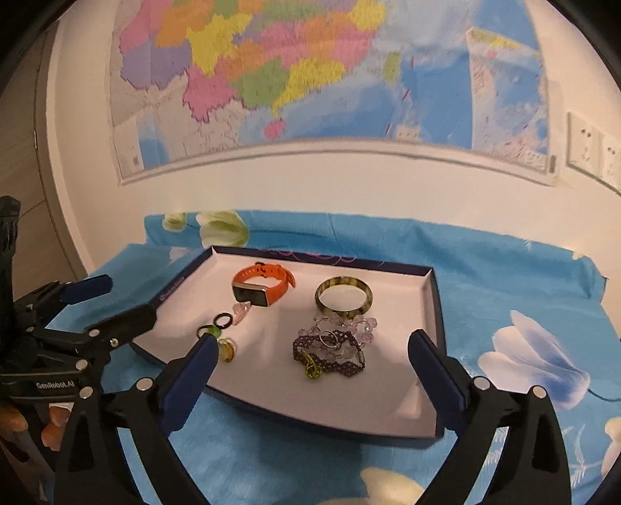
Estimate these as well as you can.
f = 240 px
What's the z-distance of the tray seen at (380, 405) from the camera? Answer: 15.5cm
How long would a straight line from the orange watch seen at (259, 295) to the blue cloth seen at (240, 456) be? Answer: 16.0cm
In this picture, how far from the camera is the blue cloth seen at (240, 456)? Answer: 12.6cm
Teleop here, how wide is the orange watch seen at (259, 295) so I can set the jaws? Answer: 6.9cm
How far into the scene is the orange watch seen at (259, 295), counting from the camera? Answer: 24.6cm
